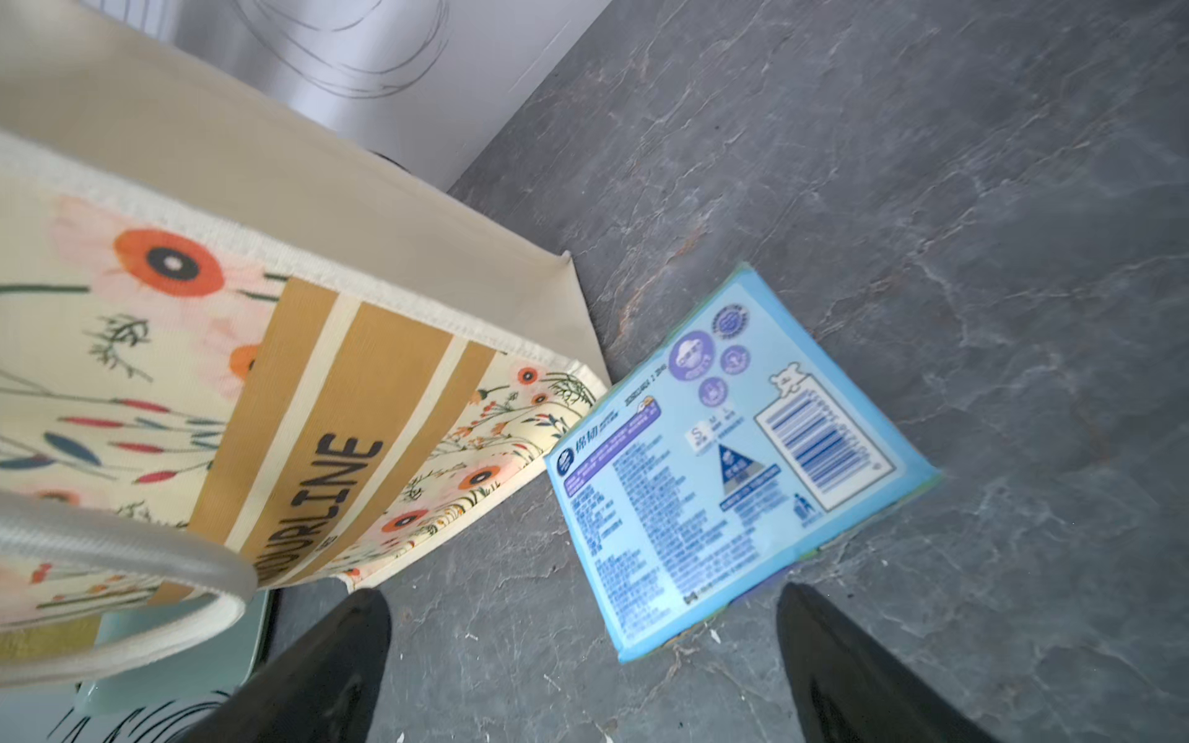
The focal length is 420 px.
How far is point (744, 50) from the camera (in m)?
0.27
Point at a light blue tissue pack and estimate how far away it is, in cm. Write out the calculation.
Position in the image: (737, 455)
Edge pixels: (595, 595), (841, 370)
Span in pixels = sqrt((841 - 595)^2 + (595 - 370)^2) = 333 px
Physical span: about 13.1 cm
Distance from the camera = focal length * physical span / span in pixels = 420 * 13.1 / 333 = 16.5 cm
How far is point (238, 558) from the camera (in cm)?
19.4
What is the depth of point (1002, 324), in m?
0.16
